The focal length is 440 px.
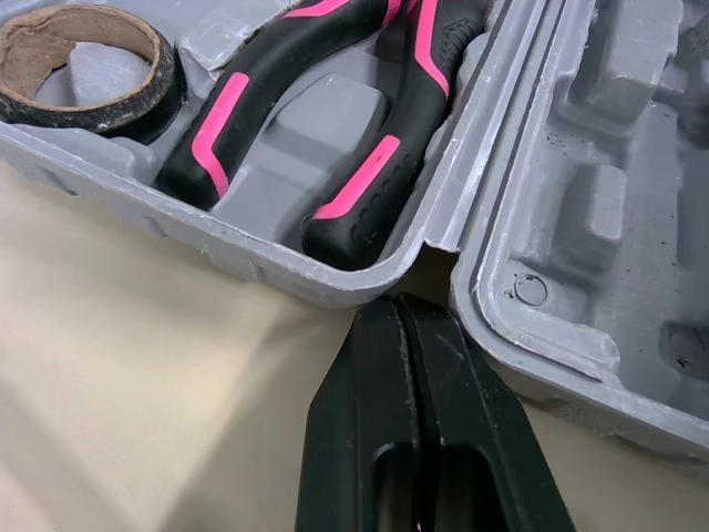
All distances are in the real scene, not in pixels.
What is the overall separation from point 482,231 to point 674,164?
6.8 cm

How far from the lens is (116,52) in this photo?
0.361 ft

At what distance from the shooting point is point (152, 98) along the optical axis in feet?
0.34

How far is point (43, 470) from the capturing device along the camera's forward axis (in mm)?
80

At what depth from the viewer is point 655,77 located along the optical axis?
0.12m

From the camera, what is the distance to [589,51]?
0.417 feet

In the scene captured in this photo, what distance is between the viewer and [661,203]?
0.355 feet

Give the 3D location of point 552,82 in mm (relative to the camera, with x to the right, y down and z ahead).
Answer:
(49, -47, 110)

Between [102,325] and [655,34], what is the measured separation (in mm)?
166

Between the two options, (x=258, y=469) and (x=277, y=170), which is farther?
(x=277, y=170)

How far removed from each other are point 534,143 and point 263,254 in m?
0.07

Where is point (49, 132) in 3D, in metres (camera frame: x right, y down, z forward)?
(-0.066, -0.029, 0.092)

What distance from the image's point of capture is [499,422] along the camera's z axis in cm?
6.0

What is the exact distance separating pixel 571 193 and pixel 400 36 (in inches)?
2.60

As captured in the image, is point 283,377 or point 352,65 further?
point 352,65

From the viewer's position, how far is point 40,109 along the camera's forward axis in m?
0.10

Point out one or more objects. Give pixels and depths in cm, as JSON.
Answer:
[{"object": "pliers", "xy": [388, 137], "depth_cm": 9.8}, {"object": "tape roll", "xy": [83, 22], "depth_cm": 11.3}]

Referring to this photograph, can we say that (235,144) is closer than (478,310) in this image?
No
